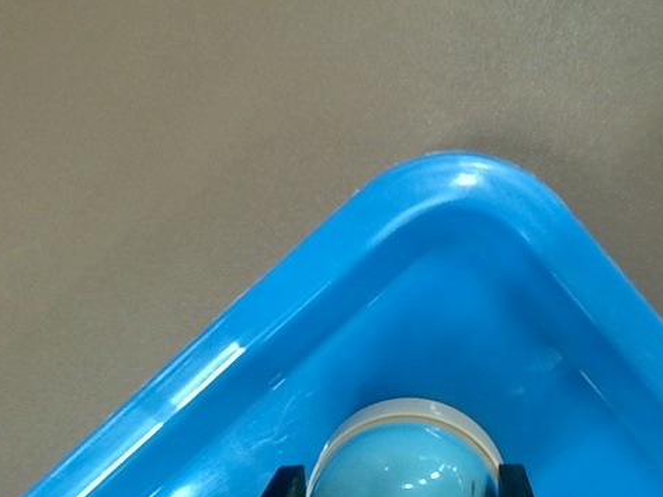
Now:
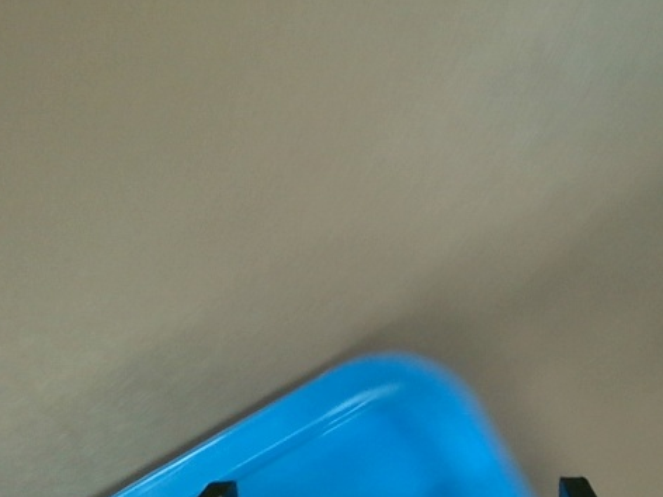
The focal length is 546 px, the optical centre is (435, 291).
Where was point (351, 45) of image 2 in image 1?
out of view
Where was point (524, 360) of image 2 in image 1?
[625, 146]
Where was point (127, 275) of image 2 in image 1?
[109, 141]
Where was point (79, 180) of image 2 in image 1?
[28, 34]
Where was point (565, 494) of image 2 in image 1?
on the gripper
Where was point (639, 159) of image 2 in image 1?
out of view
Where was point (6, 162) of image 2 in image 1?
out of view
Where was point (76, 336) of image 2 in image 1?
[69, 227]
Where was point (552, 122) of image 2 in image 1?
out of view
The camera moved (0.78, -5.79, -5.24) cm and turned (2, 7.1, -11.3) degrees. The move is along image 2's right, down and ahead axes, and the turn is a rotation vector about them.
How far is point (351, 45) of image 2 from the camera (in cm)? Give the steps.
In image 1: out of view, so can't triangulate
Estimated depth ≈ 21.6 cm
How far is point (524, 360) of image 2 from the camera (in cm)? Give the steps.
In image 1: (625, 146)
Lens distortion: small
With the camera's turn undone = (625, 146) rotated by (-2, -7.1, 11.3) degrees = (573, 203)
Parallax in y = 203 - 360 = -157 px
Pixels from centre = 203 - 291 = -88 px
Depth = (focal length * move down - pixels from centre * move ahead) / parallax = (546 * (-5.79) - (-88) * (-5.24)) / (-157) = (-3161.34 - 461.12) / (-157) = -3622.46 / (-157) = 23.1 cm
